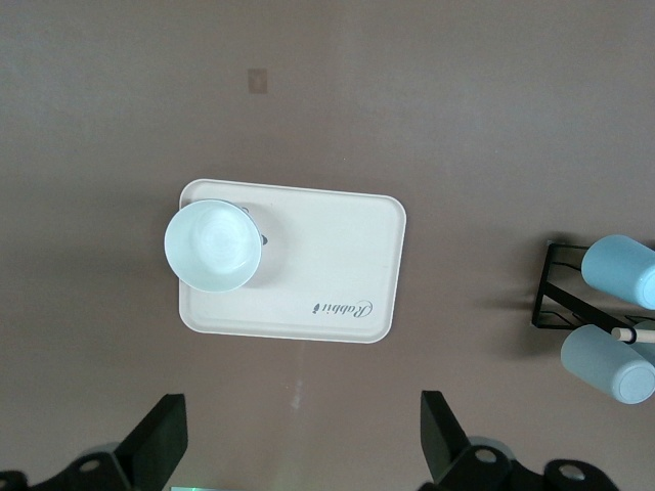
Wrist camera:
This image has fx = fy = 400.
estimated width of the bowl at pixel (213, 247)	12.0cm
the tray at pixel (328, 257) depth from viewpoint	56.3cm
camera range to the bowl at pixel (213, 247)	53.3cm
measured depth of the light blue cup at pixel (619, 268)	45.7cm
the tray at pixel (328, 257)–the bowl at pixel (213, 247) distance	15.7cm
